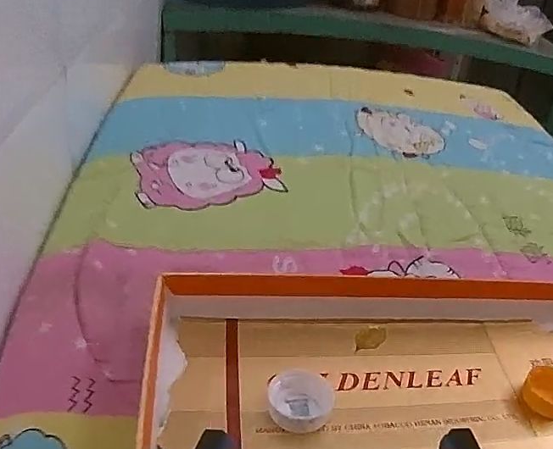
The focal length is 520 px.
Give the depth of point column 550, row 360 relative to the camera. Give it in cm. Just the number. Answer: 26.7
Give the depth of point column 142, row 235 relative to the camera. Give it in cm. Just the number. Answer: 33.8
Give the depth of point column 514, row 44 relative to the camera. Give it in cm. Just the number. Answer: 89.6
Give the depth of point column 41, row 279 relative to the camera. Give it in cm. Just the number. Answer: 30.1
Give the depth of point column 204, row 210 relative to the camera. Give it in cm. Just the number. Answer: 36.7
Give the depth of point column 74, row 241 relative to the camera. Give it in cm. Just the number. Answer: 33.2
